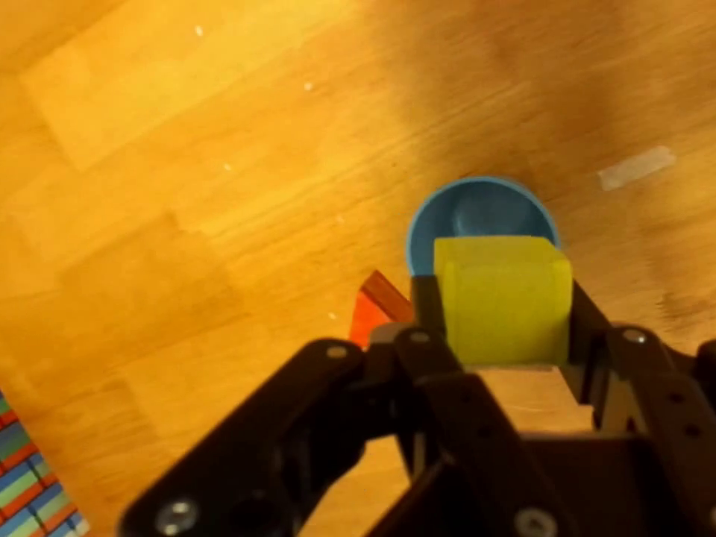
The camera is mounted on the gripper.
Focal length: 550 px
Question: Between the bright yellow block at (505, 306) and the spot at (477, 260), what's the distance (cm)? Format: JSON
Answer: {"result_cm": 1.4}

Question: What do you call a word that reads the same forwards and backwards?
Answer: A palindrome.

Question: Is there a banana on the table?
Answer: No, there isn't.

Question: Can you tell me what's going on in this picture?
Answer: A black robotic gripper holds a yellow block near a round blue container on a wooden surface, with an orange-red object beside it and a colorful striped item in the corner.

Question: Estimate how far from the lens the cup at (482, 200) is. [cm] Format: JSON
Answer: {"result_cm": 32.2}

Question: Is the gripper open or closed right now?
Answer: It is partly open, with its fingers closed around a block.

